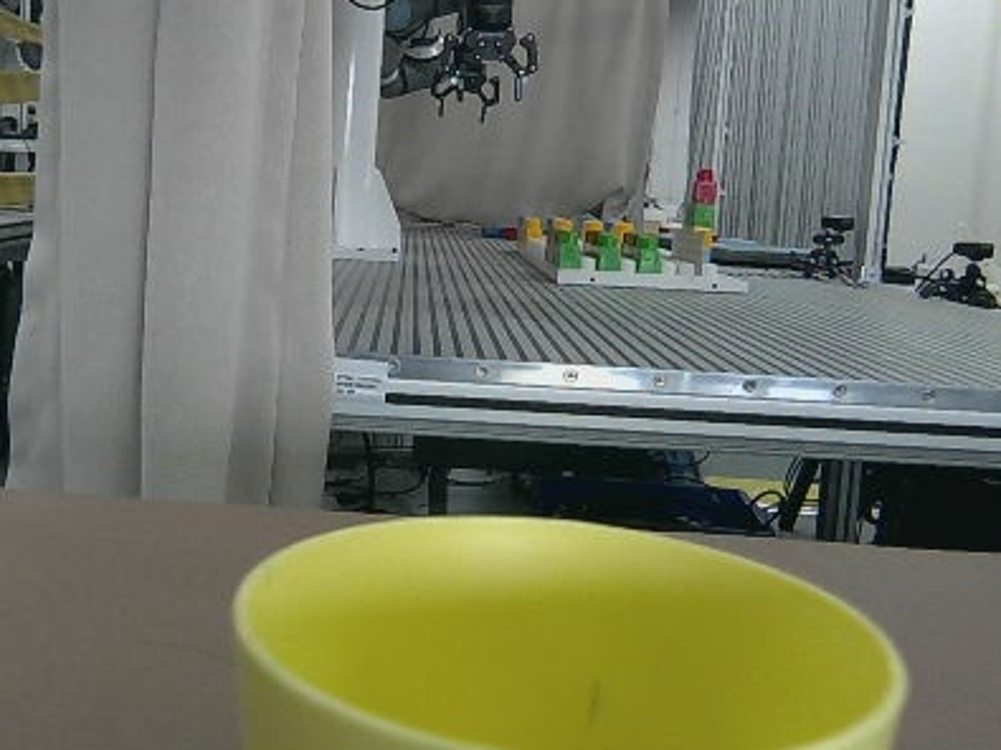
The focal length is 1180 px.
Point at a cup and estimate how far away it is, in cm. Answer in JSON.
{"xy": [513, 713], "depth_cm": 19.6}
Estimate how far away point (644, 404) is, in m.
1.045
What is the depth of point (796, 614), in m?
0.170
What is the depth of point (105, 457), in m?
0.988
